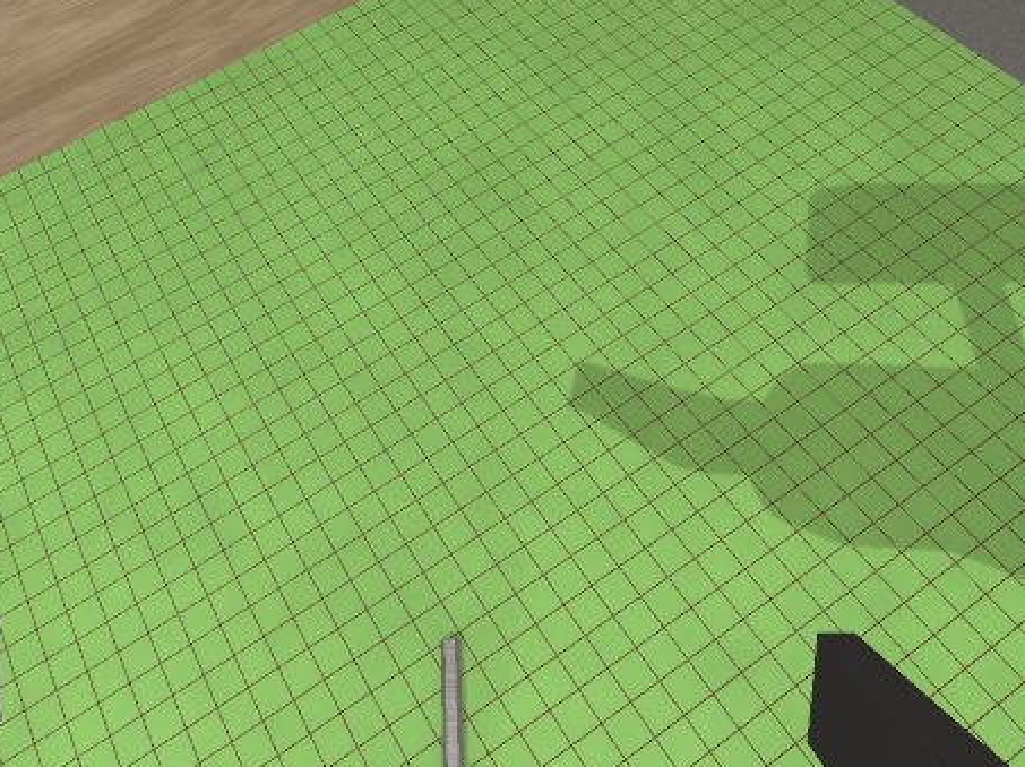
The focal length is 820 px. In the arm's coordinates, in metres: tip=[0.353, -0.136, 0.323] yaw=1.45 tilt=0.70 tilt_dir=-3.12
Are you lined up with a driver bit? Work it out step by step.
Driver bit: at (453, 734)
Going straight down, the gripper lands at: (477, 756)
Error right in the image: about -0.008 m
Error up in the image: about 0.007 m
Image right, in the arm's axes = (cos(yaw), sin(yaw)) = (cos(1.45), sin(1.45)) = (0.121, 0.993)
Image up, in the arm's axes = (-sin(yaw), cos(yaw)) = (-0.993, 0.121)
Move = error right * image right + error up * image up = -0.008 * (0.121, 0.993) + 0.007 * (-0.993, 0.121) = (-0.008, -0.007) m
New position = tip + move = (0.353, -0.136) + (-0.008, -0.007) = (0.345, -0.143) m
Length of the move = sqrt((-0.008)^2 + (-0.007)^2) = 0.011 m
Lined up (within 0.02 m)? 0.011 < 0.02, so yes
